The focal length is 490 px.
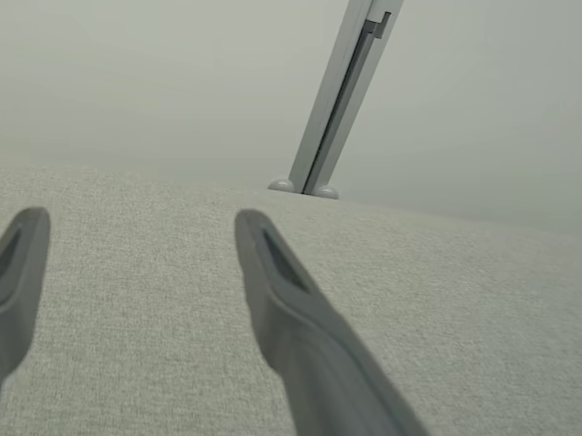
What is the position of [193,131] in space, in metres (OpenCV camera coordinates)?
(-0.139, -0.128, 0.711)

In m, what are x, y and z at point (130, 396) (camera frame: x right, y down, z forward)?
(-0.071, 0.082, 0.218)

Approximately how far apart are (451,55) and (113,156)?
495 mm

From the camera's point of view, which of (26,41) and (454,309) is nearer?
(454,309)

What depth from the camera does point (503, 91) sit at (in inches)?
31.08

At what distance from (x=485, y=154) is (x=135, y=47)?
1.811 ft

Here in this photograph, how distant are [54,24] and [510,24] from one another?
611mm

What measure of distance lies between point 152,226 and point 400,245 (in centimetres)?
19.9

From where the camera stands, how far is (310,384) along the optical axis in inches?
2.91

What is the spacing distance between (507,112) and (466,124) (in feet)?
0.193

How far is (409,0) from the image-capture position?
68.7 cm

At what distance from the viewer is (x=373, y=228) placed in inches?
17.35

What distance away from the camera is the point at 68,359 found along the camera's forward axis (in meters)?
0.222

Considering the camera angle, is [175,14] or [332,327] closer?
[332,327]

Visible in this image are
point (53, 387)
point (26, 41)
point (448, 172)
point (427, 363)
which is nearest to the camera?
point (53, 387)

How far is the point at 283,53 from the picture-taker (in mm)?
684

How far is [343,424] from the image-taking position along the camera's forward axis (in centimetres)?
6.7

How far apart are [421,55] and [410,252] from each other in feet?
1.353

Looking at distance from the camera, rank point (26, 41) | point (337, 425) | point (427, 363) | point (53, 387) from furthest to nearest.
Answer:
point (26, 41) → point (427, 363) → point (53, 387) → point (337, 425)

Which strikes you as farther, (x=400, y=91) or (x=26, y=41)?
(x=400, y=91)

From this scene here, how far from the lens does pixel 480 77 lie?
2.523 feet

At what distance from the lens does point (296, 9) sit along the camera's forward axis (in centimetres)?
65.7

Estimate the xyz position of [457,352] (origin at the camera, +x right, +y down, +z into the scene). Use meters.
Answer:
(0.093, 0.077, 0.322)
